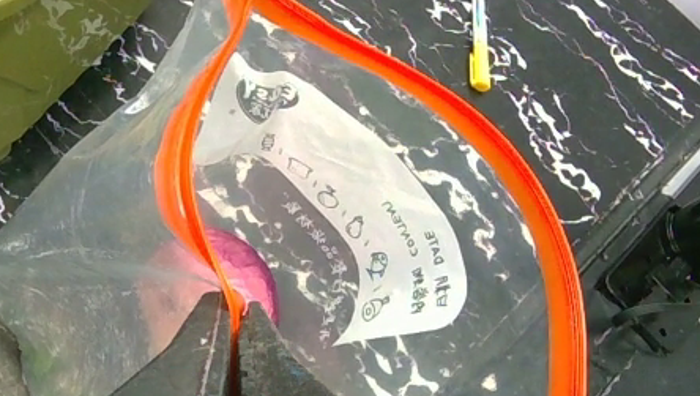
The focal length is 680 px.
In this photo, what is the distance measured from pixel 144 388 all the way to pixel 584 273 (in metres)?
0.480

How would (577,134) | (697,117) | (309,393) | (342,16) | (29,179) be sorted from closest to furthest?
(309,393), (29,179), (342,16), (577,134), (697,117)

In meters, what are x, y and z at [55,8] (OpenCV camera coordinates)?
(-0.137, -0.089, 0.304)

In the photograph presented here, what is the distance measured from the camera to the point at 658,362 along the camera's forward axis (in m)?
0.518

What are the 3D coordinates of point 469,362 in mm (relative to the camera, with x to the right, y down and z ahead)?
(76, 108, 461)

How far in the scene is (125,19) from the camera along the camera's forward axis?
16.38 inches

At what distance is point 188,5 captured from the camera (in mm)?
499

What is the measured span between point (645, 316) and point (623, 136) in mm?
171

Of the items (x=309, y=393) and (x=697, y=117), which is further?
(x=697, y=117)

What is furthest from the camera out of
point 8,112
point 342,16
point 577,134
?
point 577,134

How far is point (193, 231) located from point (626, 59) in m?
0.611

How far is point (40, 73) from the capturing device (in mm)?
338

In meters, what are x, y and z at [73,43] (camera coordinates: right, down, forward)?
(-0.150, -0.084, 0.354)

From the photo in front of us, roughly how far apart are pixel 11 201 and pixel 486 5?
436 millimetres

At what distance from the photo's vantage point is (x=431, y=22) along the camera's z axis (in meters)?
0.591

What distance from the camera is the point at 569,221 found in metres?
0.549

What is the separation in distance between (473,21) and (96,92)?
0.328m

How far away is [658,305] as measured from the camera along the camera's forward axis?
20.21 inches

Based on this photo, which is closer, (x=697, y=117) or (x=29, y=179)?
(x=29, y=179)

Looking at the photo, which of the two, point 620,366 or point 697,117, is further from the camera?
point 697,117

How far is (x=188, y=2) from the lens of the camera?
50.0 cm

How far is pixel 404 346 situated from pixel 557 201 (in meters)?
0.186

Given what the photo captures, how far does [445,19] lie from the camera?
0.599 metres
